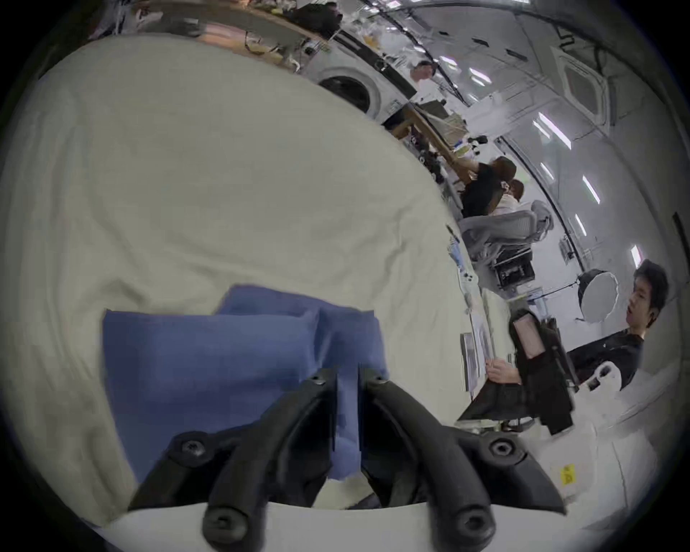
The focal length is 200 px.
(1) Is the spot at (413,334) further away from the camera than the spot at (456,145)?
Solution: no
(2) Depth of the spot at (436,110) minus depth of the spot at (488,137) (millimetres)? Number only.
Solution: -3131
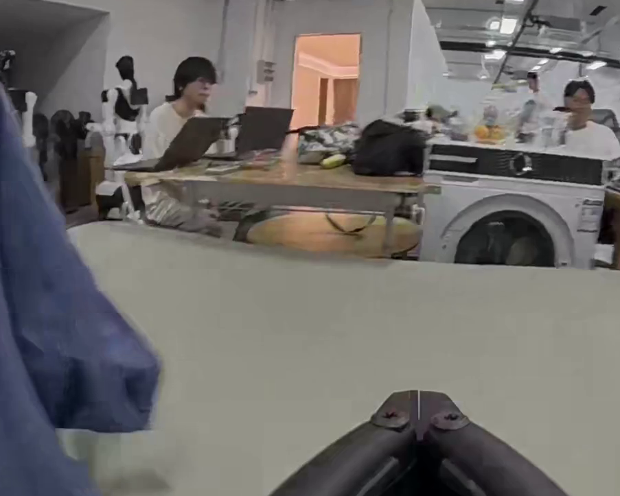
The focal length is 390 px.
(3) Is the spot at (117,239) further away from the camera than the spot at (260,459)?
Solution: yes
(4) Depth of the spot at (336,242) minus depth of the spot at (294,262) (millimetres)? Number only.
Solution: 604
